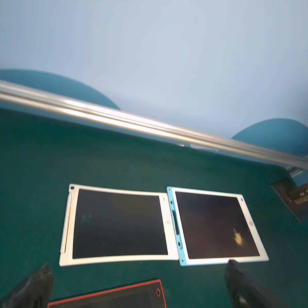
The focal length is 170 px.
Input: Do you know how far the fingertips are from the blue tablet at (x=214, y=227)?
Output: ~17.1 in
